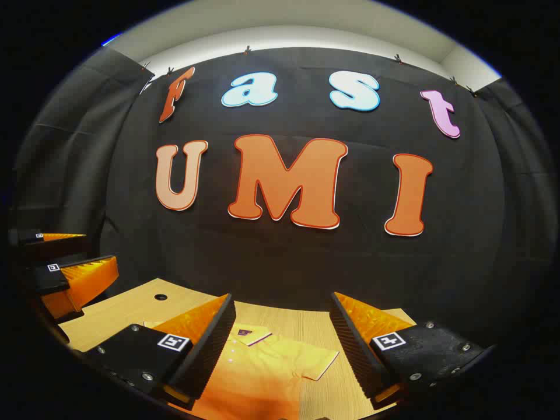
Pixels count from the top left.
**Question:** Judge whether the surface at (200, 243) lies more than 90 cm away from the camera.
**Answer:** No

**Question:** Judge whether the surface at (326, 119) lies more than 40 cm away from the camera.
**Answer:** Yes

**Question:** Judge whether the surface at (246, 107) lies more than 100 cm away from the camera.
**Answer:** No

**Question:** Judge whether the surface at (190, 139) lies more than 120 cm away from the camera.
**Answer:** No

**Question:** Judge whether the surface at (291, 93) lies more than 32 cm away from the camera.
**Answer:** Yes

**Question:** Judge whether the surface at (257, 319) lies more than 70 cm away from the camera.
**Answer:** No

